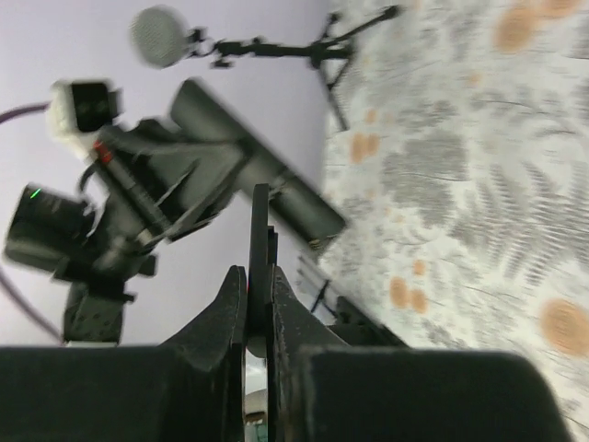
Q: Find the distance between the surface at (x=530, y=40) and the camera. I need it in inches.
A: 12.9 in.
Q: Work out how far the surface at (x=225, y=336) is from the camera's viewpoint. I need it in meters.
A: 0.081 m.
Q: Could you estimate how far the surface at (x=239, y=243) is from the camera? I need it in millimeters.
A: 813 mm.
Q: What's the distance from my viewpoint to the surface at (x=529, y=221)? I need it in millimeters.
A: 332 mm.
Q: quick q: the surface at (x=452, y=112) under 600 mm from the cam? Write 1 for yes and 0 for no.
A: 1
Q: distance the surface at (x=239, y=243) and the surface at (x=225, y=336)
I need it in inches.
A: 29.1 in.
